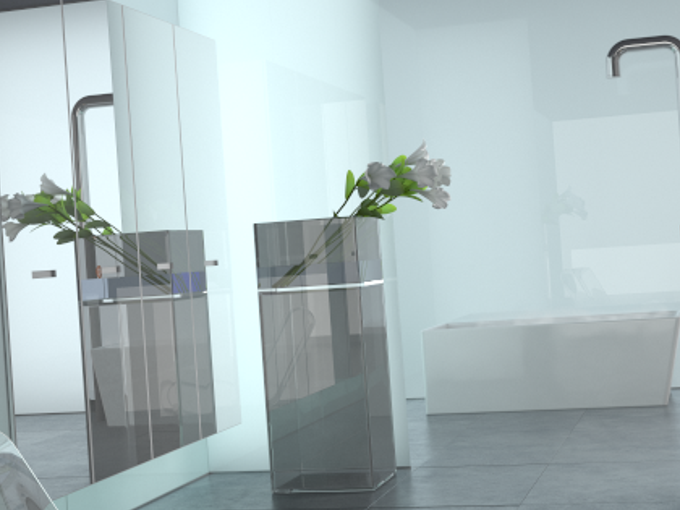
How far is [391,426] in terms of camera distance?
824 cm

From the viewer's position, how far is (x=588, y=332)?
35.6 feet

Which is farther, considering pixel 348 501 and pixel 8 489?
pixel 348 501

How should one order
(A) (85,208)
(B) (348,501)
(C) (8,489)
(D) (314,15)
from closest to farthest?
(C) (8,489), (A) (85,208), (B) (348,501), (D) (314,15)

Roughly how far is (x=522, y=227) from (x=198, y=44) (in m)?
4.88

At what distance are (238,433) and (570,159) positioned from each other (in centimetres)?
456

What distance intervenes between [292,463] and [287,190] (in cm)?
174

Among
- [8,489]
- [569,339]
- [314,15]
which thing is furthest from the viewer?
[569,339]

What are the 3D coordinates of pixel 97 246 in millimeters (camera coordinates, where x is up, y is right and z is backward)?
(37, -1098, -6486)

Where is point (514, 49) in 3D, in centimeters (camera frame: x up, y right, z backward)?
(174, 147, -1215)

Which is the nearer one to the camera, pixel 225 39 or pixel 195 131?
pixel 195 131

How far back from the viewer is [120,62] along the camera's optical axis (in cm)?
688

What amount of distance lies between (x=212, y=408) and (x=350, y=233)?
1.21m

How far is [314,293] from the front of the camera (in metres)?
7.82

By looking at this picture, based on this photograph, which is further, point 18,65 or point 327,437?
point 327,437

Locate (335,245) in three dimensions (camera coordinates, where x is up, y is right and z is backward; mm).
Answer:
(53, -23, -7785)

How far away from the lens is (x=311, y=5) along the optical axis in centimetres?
861

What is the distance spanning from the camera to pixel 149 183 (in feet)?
23.4

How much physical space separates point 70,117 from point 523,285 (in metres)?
6.54

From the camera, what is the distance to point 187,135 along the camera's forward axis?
7702mm

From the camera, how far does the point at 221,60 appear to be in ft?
28.8

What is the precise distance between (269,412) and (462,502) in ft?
4.11

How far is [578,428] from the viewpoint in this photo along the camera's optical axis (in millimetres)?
9797
